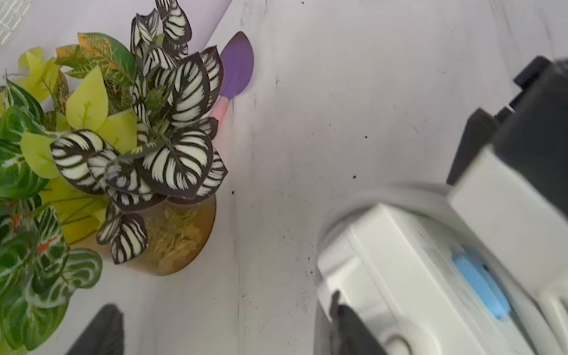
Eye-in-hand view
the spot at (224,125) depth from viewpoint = 22.1 in
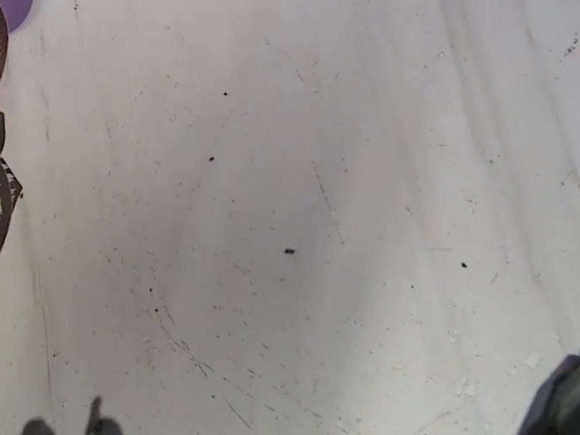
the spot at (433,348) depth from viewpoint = 16.0 in
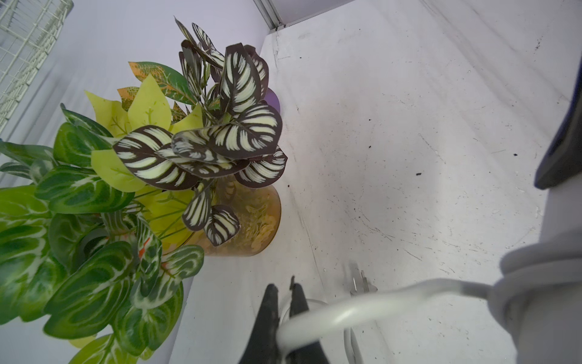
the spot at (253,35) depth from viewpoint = 22.4 in
